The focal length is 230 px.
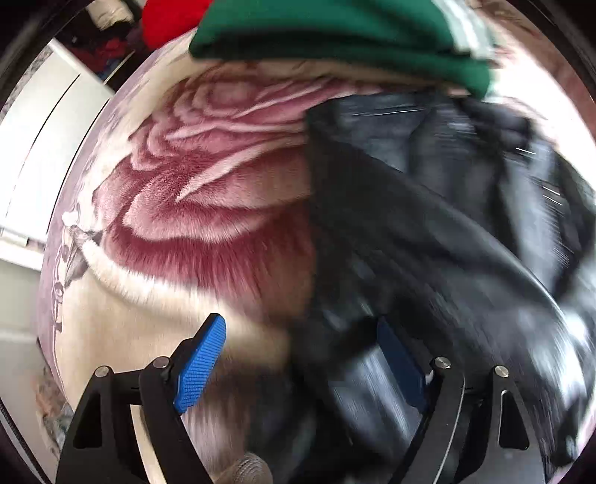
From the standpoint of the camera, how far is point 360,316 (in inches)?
4.45

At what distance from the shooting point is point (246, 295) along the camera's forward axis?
148mm

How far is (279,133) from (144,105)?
293mm

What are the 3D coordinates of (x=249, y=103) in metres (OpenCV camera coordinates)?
(-0.051, -0.150, 0.198)

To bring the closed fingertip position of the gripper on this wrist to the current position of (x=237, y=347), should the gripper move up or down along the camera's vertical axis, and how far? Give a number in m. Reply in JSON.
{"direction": "down", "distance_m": 0.030}

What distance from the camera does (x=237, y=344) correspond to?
0.446ft

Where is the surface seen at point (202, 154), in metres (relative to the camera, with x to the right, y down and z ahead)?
(-0.093, -0.090, 0.192)

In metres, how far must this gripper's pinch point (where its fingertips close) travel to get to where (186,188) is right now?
0.142

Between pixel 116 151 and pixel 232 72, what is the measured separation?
215mm

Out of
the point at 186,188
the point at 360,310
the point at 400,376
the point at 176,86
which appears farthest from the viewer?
the point at 176,86

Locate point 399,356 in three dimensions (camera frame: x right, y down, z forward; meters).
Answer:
(0.041, 0.044, 0.079)

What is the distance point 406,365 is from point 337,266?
0.221 feet

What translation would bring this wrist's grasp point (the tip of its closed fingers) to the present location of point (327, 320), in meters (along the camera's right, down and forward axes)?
(0.016, 0.005, -0.010)

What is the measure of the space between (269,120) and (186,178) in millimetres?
94

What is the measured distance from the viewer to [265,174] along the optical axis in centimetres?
17.3

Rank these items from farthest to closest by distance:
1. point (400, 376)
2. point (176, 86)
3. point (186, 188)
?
point (176, 86) > point (186, 188) > point (400, 376)

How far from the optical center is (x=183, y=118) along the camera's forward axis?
0.215 m

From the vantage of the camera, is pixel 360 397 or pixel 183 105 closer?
pixel 360 397

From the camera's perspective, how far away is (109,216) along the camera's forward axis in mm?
203

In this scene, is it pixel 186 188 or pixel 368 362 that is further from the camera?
pixel 186 188

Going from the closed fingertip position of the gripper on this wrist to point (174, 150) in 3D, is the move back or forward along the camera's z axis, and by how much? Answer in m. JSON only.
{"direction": "forward", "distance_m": 0.071}

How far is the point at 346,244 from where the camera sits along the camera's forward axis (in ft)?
0.413

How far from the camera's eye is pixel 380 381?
96mm

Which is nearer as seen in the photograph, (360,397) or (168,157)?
(360,397)

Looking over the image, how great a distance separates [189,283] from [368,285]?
4.86 inches

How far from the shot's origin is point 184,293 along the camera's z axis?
151 millimetres

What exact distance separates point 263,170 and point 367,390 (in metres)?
0.168
